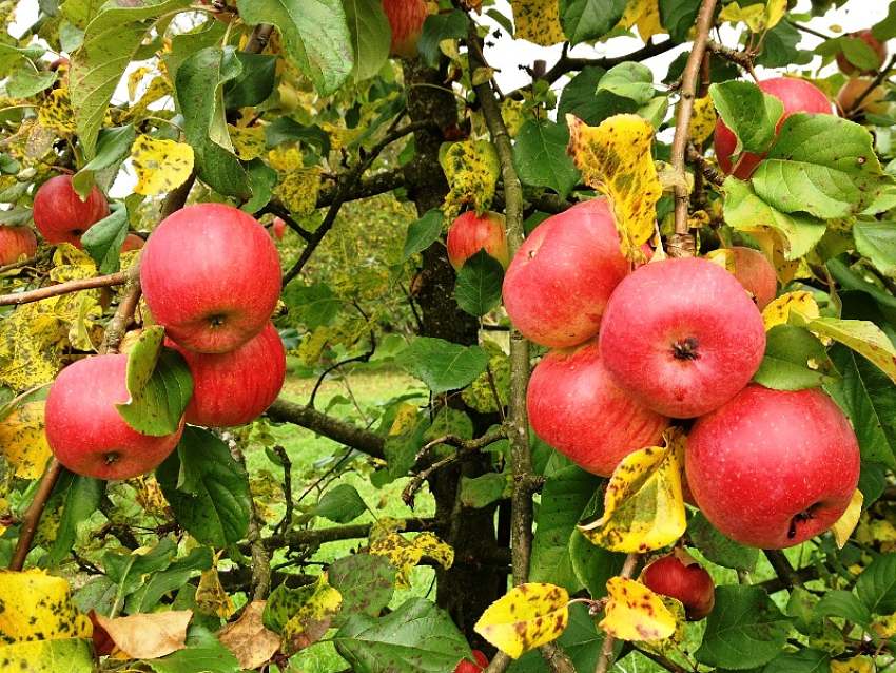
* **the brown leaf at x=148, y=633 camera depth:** 58.9cm
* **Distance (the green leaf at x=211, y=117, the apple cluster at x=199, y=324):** 10.6cm
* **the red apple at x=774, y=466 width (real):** 7.6cm
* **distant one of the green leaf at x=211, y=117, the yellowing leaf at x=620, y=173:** The green leaf
